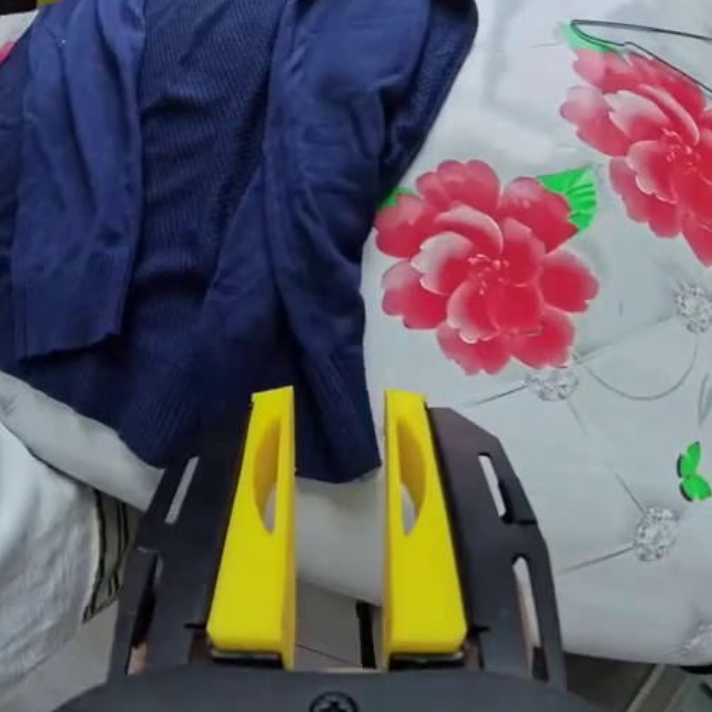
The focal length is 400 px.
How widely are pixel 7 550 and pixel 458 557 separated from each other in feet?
0.855

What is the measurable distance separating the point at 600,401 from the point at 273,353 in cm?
17.1

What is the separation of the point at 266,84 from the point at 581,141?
0.662ft

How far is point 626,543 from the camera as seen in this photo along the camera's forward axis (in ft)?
0.579

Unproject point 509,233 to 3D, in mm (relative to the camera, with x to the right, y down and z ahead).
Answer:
(85, -68, 210)

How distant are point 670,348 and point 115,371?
32.1cm

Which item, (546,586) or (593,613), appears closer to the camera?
(546,586)

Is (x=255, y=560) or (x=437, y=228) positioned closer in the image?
(x=255, y=560)

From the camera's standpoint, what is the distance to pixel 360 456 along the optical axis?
0.181 m

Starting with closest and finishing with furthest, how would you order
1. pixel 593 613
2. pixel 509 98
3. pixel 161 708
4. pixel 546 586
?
1. pixel 161 708
2. pixel 546 586
3. pixel 593 613
4. pixel 509 98

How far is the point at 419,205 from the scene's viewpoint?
0.216 metres

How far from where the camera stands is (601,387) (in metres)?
0.193

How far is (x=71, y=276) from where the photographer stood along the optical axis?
21.6 centimetres

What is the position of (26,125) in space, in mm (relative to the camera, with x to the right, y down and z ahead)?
(-286, -220, 252)

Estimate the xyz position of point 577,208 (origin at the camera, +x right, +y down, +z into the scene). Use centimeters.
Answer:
(12.9, -8.9, 20.9)

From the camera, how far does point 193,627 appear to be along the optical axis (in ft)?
0.176

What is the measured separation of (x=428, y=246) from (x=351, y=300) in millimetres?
56

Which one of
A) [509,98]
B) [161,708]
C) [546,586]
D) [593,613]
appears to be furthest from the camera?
[509,98]

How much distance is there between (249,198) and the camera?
20.4 centimetres

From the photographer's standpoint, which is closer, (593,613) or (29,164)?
(593,613)

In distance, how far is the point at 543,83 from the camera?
0.224 m

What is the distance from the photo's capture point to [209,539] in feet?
0.226

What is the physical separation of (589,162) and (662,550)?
23.2 cm
